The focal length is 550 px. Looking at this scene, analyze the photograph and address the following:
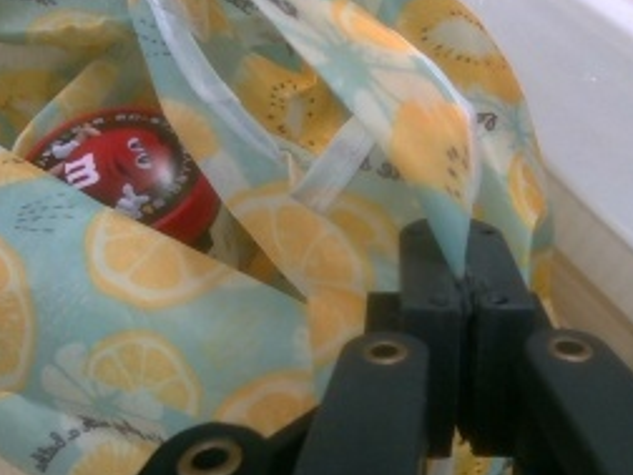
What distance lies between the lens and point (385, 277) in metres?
0.117

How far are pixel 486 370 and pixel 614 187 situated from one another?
20.2cm

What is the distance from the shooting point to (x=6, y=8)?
0.226 m

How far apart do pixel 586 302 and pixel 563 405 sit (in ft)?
0.708

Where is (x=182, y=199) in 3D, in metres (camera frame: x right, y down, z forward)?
(-0.044, -0.013, 0.192)

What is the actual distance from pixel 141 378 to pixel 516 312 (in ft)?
0.378

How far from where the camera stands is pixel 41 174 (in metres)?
0.189

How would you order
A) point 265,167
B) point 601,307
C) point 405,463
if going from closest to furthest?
point 405,463 < point 265,167 < point 601,307

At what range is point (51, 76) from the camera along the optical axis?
0.793 feet

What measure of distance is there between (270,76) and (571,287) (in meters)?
0.189

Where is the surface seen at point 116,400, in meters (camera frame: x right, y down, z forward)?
(-0.054, 0.045, 0.162)

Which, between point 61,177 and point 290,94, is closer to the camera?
point 290,94

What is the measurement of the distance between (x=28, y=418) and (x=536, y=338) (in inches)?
6.28

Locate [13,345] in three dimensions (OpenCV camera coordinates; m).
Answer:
(-0.087, 0.032, 0.175)

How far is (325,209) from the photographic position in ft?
0.396

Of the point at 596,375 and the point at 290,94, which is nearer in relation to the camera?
the point at 596,375

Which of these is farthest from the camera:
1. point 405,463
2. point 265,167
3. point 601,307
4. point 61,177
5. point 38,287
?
point 601,307

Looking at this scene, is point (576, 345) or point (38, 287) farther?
point (38, 287)

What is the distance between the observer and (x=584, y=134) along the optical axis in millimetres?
259

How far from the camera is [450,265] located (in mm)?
89

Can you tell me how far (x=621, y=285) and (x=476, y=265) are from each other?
140mm

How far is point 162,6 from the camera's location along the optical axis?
0.132 metres

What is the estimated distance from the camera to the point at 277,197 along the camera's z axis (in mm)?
126
